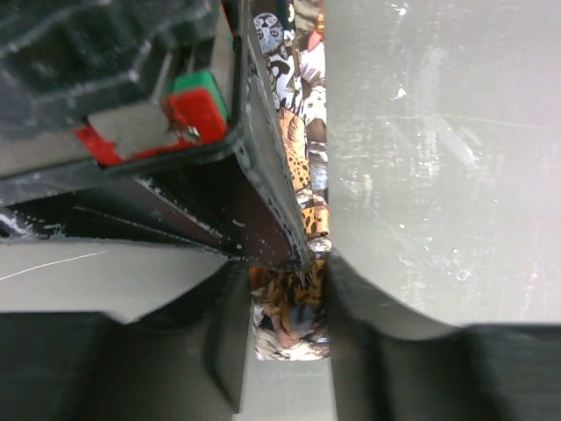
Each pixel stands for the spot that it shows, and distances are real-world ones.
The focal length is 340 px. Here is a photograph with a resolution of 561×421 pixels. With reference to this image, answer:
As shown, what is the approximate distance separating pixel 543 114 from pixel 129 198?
15.4 cm

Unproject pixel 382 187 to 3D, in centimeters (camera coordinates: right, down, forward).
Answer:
(4.1, -1.0, 14.3)

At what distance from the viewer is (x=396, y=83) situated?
0.132 meters

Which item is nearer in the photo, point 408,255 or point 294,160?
point 294,160

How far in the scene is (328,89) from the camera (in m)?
0.133

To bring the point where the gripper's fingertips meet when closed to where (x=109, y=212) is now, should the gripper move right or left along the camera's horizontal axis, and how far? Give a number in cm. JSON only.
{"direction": "left", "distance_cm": 4.9}

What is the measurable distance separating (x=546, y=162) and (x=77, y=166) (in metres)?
0.165

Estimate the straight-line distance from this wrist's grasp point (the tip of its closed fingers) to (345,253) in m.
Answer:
0.026

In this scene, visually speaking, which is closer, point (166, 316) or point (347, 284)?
point (166, 316)

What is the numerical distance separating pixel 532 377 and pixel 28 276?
18.8 cm

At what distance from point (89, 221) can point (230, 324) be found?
46mm

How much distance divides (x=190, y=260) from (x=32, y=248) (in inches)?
2.81

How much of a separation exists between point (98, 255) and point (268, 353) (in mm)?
87

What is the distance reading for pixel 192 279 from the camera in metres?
0.154

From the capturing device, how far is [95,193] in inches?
3.48

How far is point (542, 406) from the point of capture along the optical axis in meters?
0.028

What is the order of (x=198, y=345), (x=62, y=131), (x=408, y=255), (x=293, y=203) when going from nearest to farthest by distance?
1. (x=62, y=131)
2. (x=198, y=345)
3. (x=293, y=203)
4. (x=408, y=255)

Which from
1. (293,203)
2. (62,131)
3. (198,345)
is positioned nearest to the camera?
(62,131)

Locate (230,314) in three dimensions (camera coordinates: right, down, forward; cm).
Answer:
(-1.5, 2.8, 9.4)

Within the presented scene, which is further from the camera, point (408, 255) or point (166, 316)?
point (408, 255)

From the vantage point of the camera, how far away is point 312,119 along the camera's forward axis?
0.414 ft

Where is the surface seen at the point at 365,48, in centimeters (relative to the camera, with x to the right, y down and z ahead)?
(3.0, -6.2, 12.9)

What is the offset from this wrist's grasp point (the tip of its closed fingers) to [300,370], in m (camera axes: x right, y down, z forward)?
(0.006, 0.058, 0.016)

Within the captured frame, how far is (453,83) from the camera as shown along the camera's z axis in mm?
132

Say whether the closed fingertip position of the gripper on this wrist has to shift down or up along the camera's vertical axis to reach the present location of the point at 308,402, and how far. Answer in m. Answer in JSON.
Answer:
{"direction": "down", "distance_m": 0.077}

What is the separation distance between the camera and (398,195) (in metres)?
0.143

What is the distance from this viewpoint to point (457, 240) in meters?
0.148
